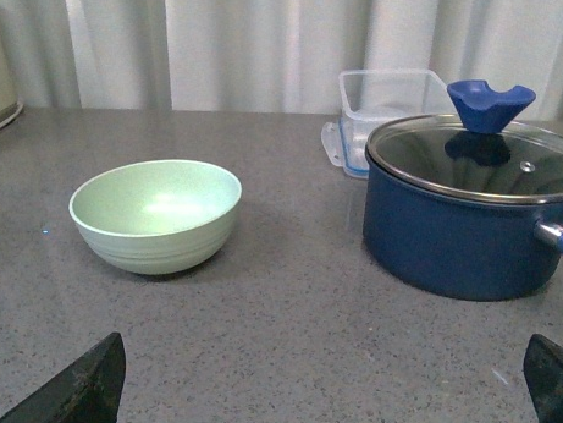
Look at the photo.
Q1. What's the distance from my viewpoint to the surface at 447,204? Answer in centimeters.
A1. 31.9 cm.

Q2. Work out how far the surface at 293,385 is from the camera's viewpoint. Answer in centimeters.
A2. 28.2 cm.

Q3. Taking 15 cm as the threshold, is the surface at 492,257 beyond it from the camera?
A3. Yes.

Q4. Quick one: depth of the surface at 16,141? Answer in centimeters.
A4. 65.7 cm.

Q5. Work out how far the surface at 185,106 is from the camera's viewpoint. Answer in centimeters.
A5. 78.7 cm.

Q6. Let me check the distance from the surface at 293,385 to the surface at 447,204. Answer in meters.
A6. 0.152 m.

